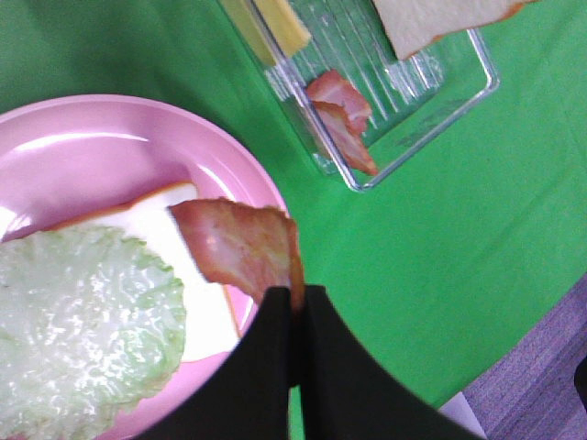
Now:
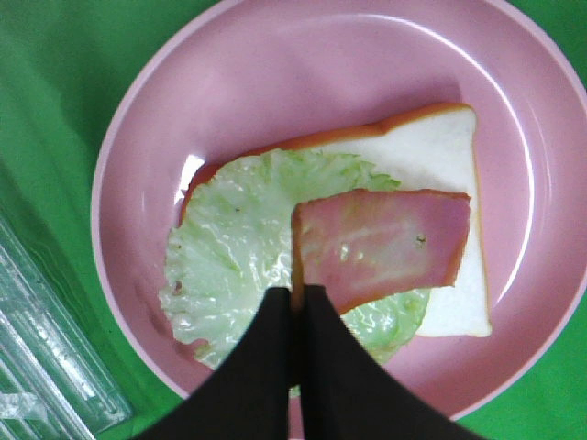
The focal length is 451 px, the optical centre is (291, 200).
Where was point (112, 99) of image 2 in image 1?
out of view
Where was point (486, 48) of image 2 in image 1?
[192, 143]
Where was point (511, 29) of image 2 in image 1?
[202, 131]
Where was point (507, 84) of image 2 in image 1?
[214, 165]
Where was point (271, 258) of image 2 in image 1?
[44, 322]
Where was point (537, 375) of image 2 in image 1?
hidden
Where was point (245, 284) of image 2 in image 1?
[22, 351]
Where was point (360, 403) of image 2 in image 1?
on the gripper
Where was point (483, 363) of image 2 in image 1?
hidden
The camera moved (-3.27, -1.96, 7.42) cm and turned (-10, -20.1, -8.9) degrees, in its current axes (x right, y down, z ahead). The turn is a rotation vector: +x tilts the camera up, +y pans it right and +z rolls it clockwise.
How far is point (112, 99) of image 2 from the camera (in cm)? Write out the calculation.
Match in image 1: out of view, so can't triangulate
Depth by eye ≈ 19.2 cm
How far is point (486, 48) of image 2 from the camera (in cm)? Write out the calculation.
Match in image 1: (192, 143)
Lens distortion: small
With the camera's turn undone = (192, 143) rotated by (10, 20.1, 8.9) degrees = (368, 58)
Shift in x = 368 - 486 = -118 px
Pixels from centre = 368 - 291 = 77 px
Depth = (focal length × move right - pixels from centre × move ahead) / shift = (451 × (-3.27) - 77 × 7.42) / (-118) = (-1474.77 - 571.34) / (-118) = -2046.11 / (-118) = 17.3 cm
